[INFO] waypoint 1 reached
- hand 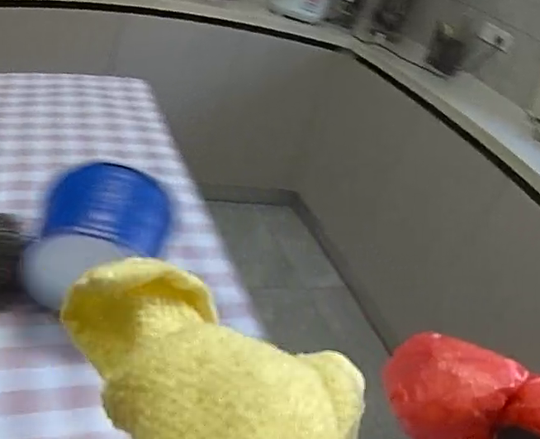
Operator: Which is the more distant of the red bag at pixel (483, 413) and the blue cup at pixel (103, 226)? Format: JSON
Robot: {"result": "blue cup"}
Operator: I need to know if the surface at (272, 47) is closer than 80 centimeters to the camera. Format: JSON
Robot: {"result": false}
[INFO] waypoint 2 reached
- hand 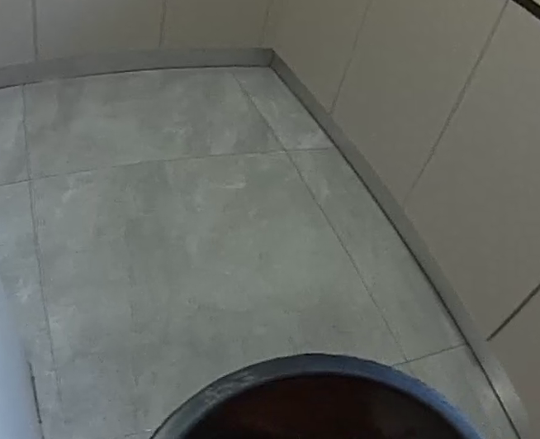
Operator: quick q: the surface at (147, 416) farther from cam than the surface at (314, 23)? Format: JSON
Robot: {"result": false}
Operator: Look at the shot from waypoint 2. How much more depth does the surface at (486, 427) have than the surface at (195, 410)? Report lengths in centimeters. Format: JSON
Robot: {"result_cm": 78.5}
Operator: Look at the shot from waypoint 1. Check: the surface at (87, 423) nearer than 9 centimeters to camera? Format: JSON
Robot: {"result": false}
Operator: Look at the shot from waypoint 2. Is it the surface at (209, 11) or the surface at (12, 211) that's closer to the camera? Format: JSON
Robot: {"result": "surface at (12, 211)"}
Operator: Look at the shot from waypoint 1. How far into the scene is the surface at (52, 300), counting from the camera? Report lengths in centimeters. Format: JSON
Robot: {"result_cm": 24.5}
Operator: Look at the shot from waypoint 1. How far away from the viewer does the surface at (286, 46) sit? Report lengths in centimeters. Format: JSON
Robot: {"result_cm": 179.9}
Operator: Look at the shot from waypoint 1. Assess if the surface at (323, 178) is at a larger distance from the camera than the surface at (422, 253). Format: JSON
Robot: {"result": true}
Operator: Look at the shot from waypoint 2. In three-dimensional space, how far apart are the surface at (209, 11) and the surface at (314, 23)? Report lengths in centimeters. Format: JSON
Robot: {"result_cm": 38.0}
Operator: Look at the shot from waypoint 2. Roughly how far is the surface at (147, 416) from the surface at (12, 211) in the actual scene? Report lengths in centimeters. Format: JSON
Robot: {"result_cm": 65.8}
